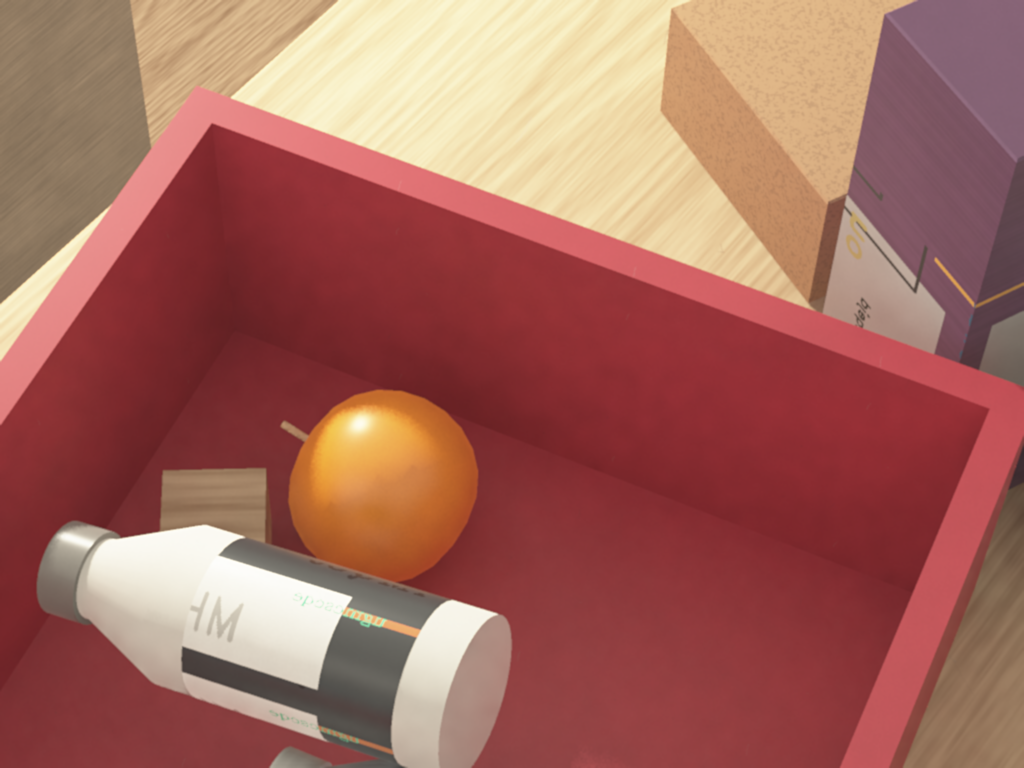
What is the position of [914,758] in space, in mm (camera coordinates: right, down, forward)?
(136, 126, 847)

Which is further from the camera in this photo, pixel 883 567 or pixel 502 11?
pixel 502 11

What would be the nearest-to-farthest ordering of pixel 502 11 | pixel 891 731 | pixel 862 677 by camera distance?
pixel 891 731
pixel 862 677
pixel 502 11

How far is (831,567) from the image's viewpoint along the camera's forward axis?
0.886 metres

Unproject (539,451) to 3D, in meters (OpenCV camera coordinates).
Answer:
(0.010, 0.025, 0.912)

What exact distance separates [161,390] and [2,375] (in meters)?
0.114

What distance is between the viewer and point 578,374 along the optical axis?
2.842 feet

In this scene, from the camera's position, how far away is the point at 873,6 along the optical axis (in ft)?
3.169

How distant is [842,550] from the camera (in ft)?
2.886

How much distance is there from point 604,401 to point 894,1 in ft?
0.704

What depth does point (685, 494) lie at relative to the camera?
35.24 inches

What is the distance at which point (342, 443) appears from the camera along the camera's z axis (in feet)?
2.741

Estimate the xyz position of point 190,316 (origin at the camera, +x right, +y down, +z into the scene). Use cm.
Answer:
(-11.4, -2.4, 89.2)

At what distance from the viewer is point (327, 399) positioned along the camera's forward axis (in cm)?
92.3

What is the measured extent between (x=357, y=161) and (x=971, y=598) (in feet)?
0.868

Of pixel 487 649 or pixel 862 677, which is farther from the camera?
pixel 862 677

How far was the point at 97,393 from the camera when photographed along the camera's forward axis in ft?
2.744

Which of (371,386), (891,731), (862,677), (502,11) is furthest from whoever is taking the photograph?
(502,11)

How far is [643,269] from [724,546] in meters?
0.126

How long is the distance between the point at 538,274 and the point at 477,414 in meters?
0.097

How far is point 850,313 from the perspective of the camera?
0.864 m

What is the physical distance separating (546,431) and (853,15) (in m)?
0.207
